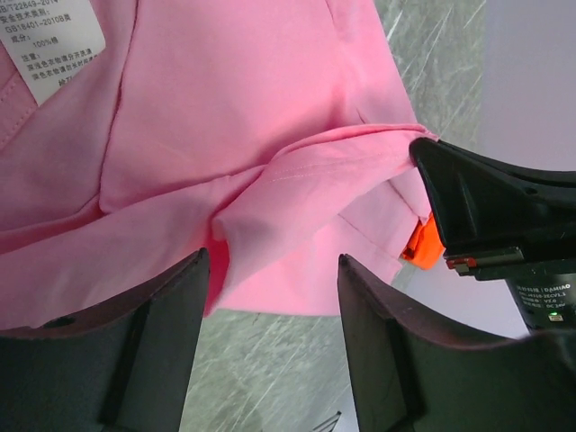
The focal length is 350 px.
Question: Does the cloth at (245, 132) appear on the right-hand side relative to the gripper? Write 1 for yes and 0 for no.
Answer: 0

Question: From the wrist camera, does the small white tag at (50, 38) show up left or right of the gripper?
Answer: Hmm, left.

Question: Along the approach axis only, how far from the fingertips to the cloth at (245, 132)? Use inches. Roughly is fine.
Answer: 4 in.

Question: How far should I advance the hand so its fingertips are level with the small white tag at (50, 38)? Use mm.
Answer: Around 39 mm to go.

